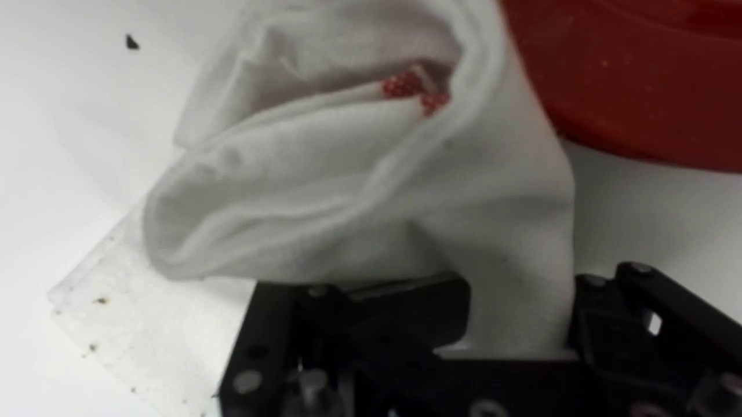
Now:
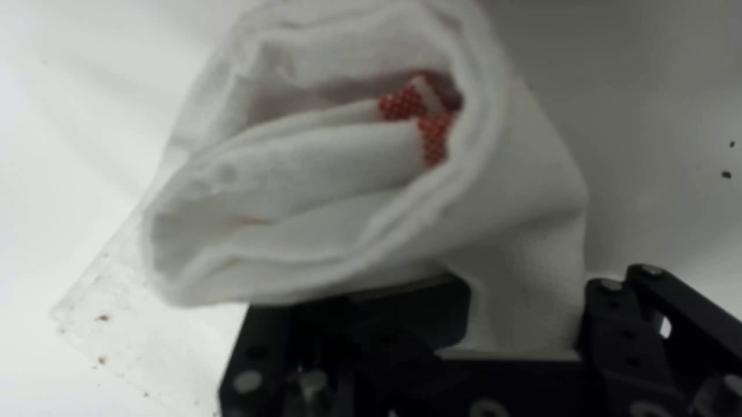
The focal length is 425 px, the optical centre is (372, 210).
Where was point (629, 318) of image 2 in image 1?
on the gripper
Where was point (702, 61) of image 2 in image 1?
[715, 251]
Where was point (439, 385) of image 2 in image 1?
on the gripper
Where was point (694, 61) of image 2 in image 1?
[708, 250]
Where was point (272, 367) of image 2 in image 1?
on the gripper
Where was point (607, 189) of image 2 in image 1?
hidden
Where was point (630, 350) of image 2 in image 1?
on the gripper
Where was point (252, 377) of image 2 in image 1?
on the gripper
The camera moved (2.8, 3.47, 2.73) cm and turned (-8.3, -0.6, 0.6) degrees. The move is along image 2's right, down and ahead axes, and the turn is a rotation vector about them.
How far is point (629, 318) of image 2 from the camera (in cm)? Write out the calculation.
Same point in image 1: it moves with the camera, so can't triangulate
Depth by eye ≈ 10.2 cm
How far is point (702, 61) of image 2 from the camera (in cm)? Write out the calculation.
Same point in image 1: (715, 251)
Lens distortion: small
With the camera's turn undone = (715, 251) rotated by (8.3, 0.6, -0.6) degrees = (722, 186)
Parallax in y = 186 - 61 = 125 px
Pixels from centre = 186 - 210 = -24 px
Depth = (focal length × move down - pixels from centre × move ahead) / parallax = (425 × 3.47 - (-24) × 2.73) / 125 = (1474.75 - (-65.52)) / 125 = 1540.27 / 125 = 12.3 cm
